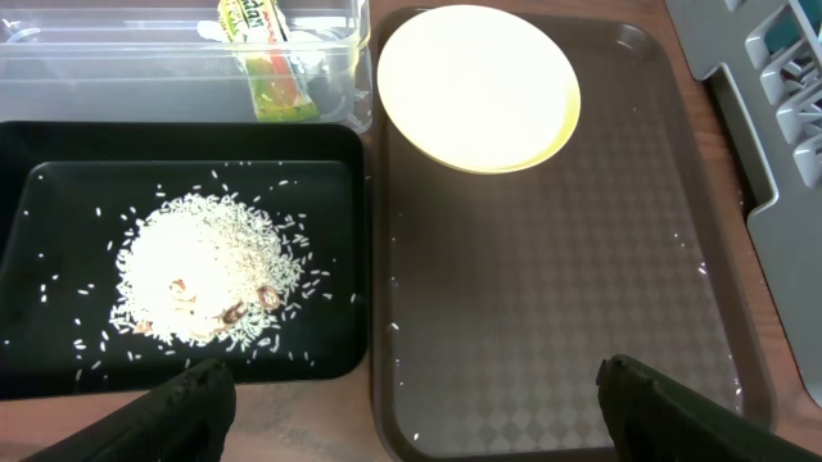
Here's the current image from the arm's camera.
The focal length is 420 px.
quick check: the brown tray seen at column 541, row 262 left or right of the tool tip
Right, that's it.
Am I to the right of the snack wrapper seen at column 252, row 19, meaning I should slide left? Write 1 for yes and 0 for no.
1
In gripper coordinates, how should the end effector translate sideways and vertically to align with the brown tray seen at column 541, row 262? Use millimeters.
It's 104 millimeters right and 101 millimeters down in the gripper's frame.
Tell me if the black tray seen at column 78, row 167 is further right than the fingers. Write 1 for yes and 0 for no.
0
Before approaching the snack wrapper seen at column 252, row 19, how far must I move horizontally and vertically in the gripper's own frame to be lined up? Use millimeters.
Go 125 millimeters left and 79 millimeters up.
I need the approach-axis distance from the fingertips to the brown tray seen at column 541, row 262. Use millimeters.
226 millimeters more.
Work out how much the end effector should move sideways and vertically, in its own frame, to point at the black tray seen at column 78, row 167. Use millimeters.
Shift 265 millimeters left and 25 millimeters down.
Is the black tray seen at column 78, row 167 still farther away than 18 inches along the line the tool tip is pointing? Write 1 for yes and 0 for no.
0
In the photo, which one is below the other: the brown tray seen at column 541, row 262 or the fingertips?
In the photo, the fingertips are below the brown tray seen at column 541, row 262.
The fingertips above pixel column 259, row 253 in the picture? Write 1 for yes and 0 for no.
0.
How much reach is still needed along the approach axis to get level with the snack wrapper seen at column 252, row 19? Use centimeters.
That'd be 28.8 centimeters.
